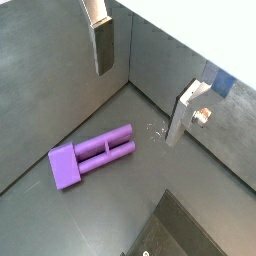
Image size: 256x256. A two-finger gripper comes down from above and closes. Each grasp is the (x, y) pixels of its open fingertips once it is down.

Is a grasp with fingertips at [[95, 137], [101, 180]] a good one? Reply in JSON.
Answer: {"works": true}

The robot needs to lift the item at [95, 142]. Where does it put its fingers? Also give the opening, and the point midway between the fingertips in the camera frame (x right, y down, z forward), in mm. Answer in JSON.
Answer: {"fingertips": [[80, 138], [101, 178]], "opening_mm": 79, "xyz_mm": [-65, 39, 291]}

